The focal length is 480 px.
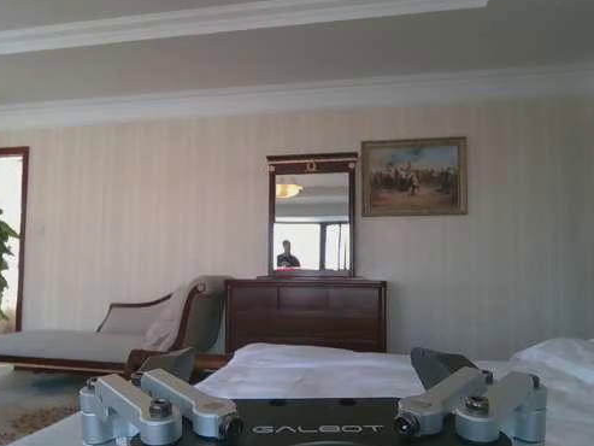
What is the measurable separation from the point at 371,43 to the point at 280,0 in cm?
71.2

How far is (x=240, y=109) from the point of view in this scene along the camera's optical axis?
4.068m

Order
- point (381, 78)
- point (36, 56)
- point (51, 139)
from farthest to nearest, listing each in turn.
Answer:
point (51, 139) → point (381, 78) → point (36, 56)

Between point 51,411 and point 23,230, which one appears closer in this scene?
point 51,411

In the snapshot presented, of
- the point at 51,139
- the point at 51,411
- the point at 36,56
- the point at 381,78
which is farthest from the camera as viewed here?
the point at 51,139

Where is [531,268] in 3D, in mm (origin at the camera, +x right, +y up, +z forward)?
(1737, -339, 3564)

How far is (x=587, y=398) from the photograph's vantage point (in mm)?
1133

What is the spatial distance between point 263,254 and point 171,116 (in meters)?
1.473

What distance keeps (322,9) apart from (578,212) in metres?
2.349

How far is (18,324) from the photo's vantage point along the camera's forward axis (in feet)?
13.717

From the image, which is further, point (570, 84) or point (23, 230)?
point (23, 230)

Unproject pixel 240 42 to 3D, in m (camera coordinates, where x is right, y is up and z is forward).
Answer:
(-0.387, 1.217, 3.265)

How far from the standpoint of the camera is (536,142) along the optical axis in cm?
366.0

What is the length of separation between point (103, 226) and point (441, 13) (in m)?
3.134

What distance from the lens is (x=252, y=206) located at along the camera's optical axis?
3962 millimetres

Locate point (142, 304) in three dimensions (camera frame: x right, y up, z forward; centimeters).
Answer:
(-131.1, -69.2, 395.0)

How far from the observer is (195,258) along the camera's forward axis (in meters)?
3.989

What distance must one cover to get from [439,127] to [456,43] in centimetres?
66.5

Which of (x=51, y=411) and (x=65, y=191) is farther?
(x=65, y=191)

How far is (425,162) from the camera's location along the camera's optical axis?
376.4 centimetres

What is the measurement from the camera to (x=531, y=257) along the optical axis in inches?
140.67

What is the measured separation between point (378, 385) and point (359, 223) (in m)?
2.629

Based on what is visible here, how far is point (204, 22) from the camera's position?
3.091 m
